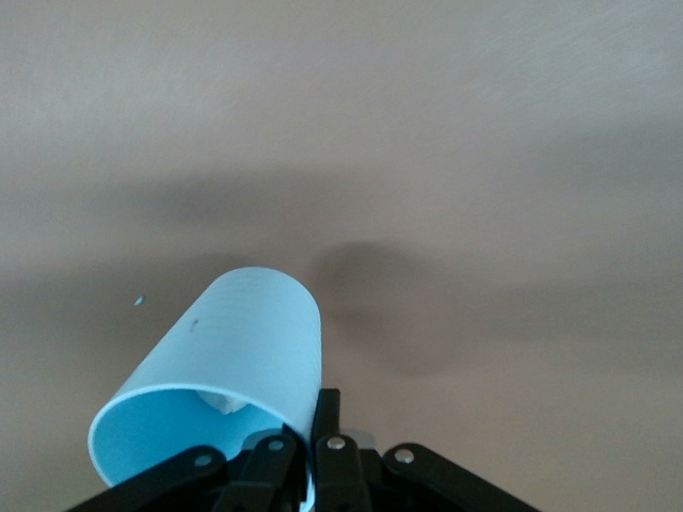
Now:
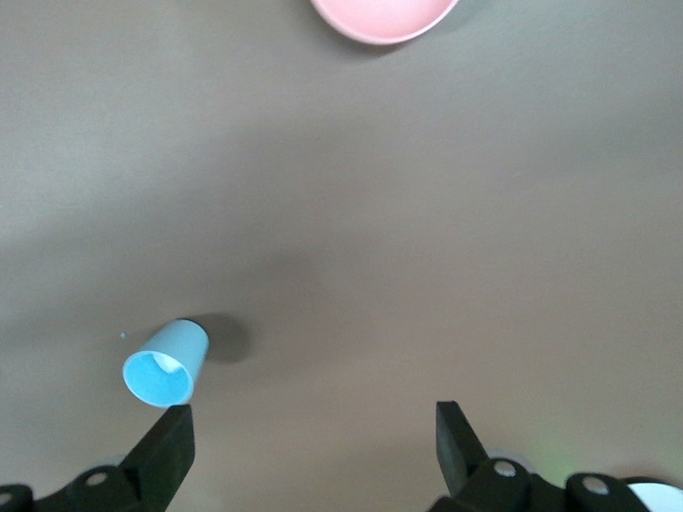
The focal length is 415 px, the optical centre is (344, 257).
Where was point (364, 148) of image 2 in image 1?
out of view
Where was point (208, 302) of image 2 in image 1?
[318, 274]
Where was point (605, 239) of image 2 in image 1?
out of view
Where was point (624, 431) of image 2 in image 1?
out of view
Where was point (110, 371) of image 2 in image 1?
[90, 367]
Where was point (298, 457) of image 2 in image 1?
out of view
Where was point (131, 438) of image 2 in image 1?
[93, 492]
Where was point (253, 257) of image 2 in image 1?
[441, 201]
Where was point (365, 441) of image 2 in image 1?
out of view
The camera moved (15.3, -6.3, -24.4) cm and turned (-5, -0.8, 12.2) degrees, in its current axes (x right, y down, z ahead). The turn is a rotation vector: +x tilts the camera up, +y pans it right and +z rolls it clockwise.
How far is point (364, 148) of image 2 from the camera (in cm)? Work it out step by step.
In image 1: out of view, so can't triangulate
Estimated depth ≈ 41.9 cm
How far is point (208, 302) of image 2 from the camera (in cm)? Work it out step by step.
In image 1: (318, 274)
Lens distortion: small
Without the rotation = (318, 274) rotated by (5, 0.8, -12.2) degrees = (324, 243)
Shift in x = 324 − 208 = 116 px
Pixels from centre = 324 − 344 = -20 px
Depth = (focal length × move right − pixels from centre × move ahead) / shift = (415 × 15.3 − (-20) × (-24.4)) / 116 = (6349.5 − 488) / 116 = 5861.5 / 116 = 50.5 cm
